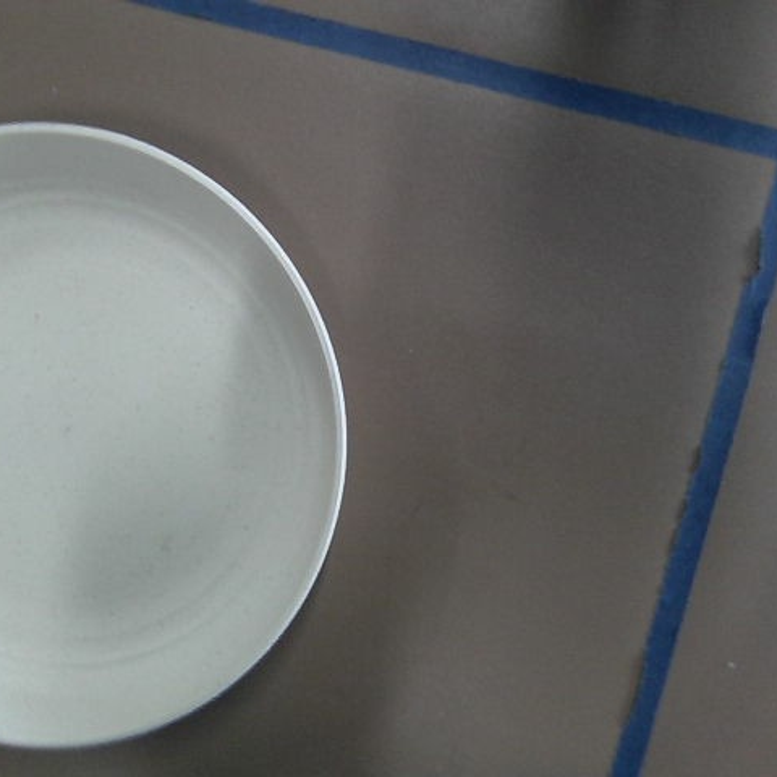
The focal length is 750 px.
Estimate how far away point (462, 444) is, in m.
0.264
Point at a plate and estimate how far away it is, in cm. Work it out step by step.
Pixel: (99, 413)
Edge pixels: (99, 130), (99, 742)
Span in the image = 742 − 130 = 612 px
Real span ≈ 20.8 cm
Depth = focal length × real span ÷ span in the image = 750 × 20.8 ÷ 612 = 25.5 cm
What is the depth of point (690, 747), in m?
0.264
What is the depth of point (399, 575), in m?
0.268
